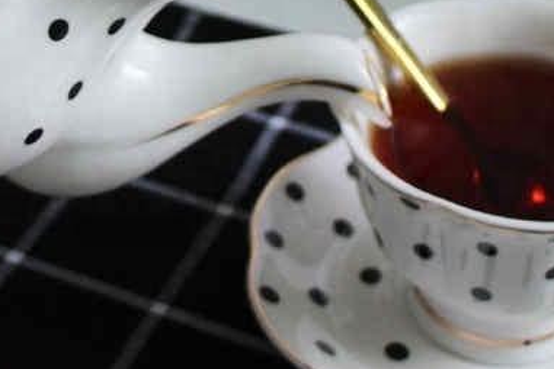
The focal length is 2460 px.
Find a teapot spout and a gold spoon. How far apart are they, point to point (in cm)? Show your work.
Teapot spout: pixel (195, 100), depth ≈ 64.1 cm
Gold spoon: pixel (377, 19), depth ≈ 66.2 cm
Gap across the image ≈ 5.3 cm
Depth gap = 66.2 − 64.1 = 2.1 cm
Straight-line distance = √(gap across the image² + depth gap²) = √(5.3² + 2.1²) = 5.7 cm
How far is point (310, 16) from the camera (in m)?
0.824
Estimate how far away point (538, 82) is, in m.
0.678
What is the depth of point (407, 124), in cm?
66.9
